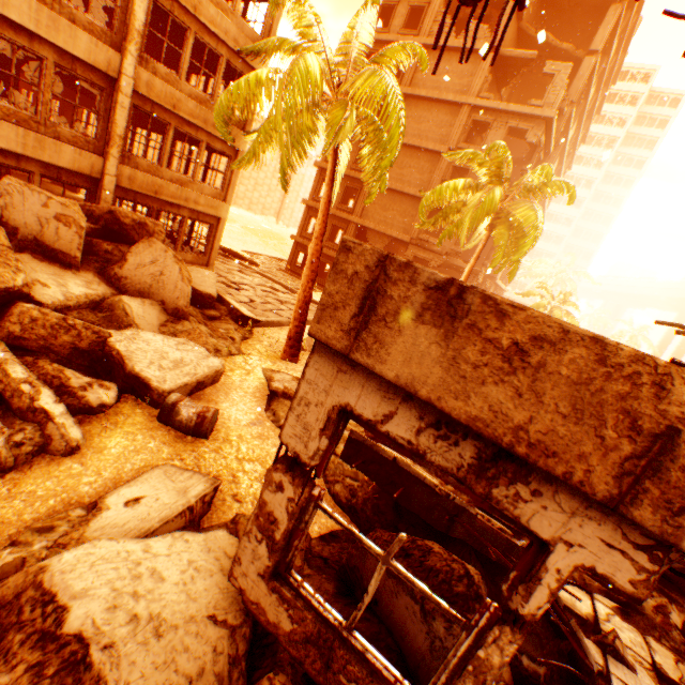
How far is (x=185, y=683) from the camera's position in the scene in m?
2.37

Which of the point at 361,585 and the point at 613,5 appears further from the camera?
the point at 613,5

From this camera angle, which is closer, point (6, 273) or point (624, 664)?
point (624, 664)

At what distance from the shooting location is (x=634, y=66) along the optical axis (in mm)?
49812

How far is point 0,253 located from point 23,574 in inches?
214

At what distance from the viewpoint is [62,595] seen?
8.24ft

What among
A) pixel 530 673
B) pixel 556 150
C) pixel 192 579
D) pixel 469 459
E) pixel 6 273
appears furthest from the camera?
pixel 556 150

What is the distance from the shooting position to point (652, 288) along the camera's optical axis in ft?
216

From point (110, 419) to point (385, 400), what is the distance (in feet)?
17.4

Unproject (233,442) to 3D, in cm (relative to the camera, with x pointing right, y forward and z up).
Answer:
(-191, 602, -176)

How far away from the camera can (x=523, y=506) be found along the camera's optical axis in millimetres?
1813

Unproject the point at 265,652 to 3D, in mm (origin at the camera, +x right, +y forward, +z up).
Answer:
(-717, 3211, -2905)

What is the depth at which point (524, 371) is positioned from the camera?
167 centimetres

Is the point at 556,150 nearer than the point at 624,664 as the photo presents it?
No

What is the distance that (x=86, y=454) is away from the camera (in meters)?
4.82

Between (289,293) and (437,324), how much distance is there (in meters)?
18.3

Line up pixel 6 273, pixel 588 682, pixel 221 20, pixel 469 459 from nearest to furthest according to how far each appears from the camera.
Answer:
pixel 469 459
pixel 588 682
pixel 6 273
pixel 221 20

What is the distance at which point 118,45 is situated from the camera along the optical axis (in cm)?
1028

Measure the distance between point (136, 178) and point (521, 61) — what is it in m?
23.8

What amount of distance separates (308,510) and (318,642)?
98 cm

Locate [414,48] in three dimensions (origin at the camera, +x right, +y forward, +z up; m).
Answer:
(2.49, 11.80, 10.13)

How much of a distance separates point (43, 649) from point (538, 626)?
506cm

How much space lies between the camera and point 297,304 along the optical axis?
1051 cm
